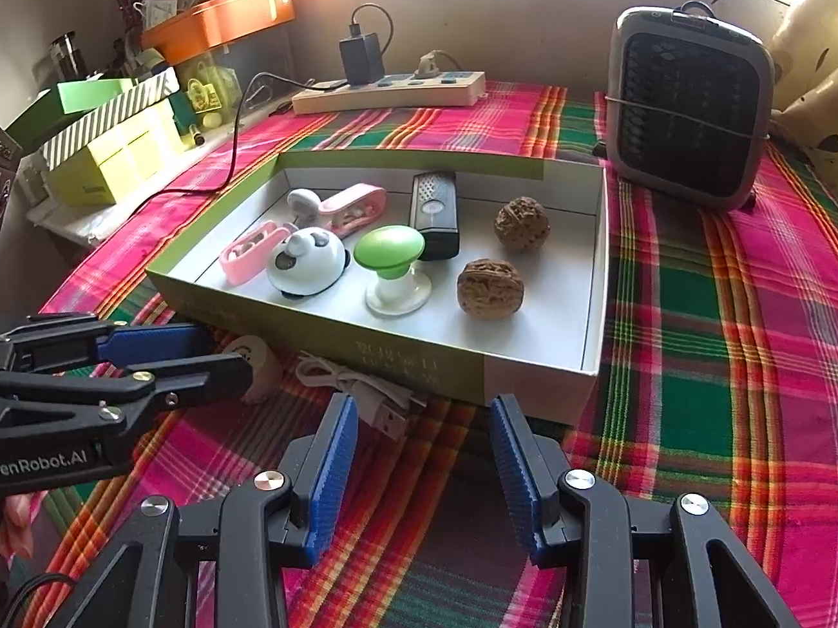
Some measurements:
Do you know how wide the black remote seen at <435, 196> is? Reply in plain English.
Around 25 mm, I'd say.
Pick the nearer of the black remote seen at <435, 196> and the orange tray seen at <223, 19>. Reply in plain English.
The black remote.
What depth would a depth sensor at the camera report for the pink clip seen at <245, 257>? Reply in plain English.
219 mm or so.
